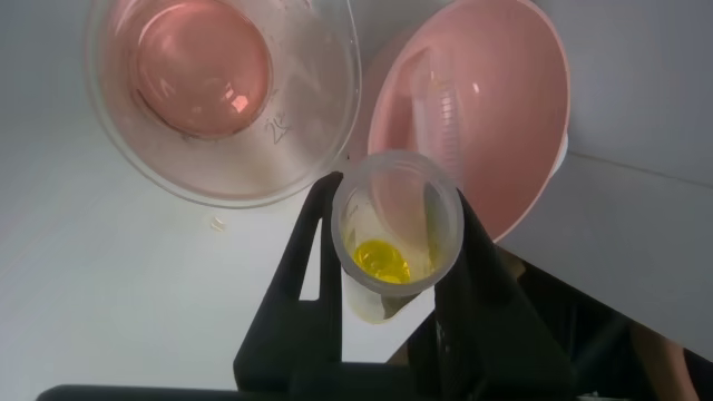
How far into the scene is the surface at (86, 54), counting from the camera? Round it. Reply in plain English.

Seen from the camera, the surface at (86, 54) lies at a depth of 17 centimetres.

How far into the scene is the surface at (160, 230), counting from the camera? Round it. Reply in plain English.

Seen from the camera, the surface at (160, 230) lies at a depth of 21 centimetres.

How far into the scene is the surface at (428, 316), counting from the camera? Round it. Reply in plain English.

Seen from the camera, the surface at (428, 316) lies at a depth of 36 centimetres.

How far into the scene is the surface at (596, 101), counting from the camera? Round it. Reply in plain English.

Seen from the camera, the surface at (596, 101) lies at a depth of 31 centimetres.

